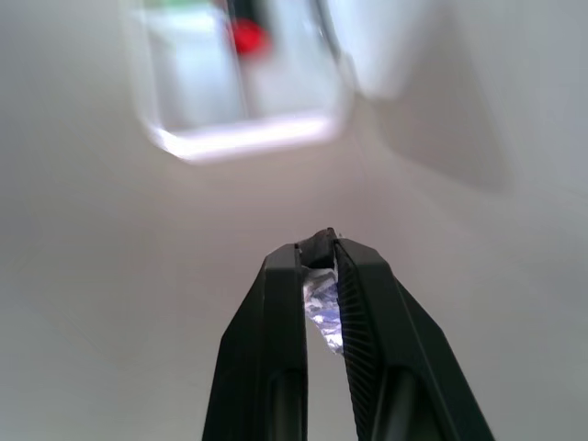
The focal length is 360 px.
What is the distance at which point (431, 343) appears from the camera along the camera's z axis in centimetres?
6.4

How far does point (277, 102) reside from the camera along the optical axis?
17.0 centimetres

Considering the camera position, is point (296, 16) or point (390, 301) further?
point (296, 16)

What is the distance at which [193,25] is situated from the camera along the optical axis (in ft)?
0.58

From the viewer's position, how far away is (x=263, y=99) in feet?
0.56

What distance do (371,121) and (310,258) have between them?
10.0 cm

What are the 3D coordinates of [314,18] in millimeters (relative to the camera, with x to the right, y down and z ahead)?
(13, -100, 180)

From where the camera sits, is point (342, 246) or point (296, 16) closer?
point (342, 246)

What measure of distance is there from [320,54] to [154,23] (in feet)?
0.27

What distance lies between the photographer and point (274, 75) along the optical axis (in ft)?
0.57

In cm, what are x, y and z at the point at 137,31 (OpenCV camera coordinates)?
(-7.4, -9.1, 17.4)

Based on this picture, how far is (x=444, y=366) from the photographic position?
0.06m

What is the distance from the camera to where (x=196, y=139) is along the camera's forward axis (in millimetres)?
160

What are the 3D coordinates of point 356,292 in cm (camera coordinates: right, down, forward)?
(1.3, 1.4, 7.2)

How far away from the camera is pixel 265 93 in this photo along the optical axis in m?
0.17

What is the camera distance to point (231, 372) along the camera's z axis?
0.06 m

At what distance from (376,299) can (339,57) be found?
14.4cm

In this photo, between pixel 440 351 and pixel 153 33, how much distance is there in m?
0.18

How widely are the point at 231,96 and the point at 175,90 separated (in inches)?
1.03
